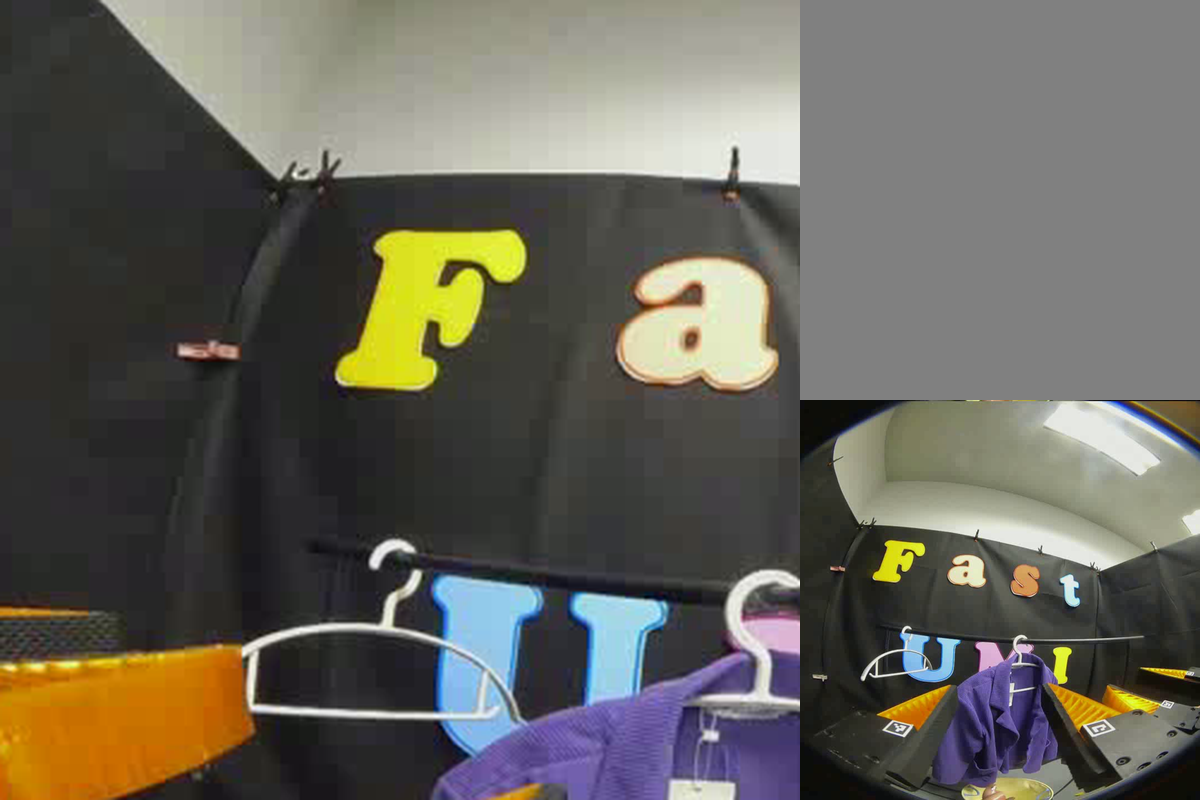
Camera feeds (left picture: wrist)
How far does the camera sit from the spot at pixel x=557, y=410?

The camera is 105 centimeters from the spot at pixel x=557, y=410.

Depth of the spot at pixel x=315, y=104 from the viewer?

214 centimeters or so.

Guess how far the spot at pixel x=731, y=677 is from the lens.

Estimated at 41 centimeters.

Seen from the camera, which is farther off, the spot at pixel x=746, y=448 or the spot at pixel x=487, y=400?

The spot at pixel x=487, y=400 is farther.

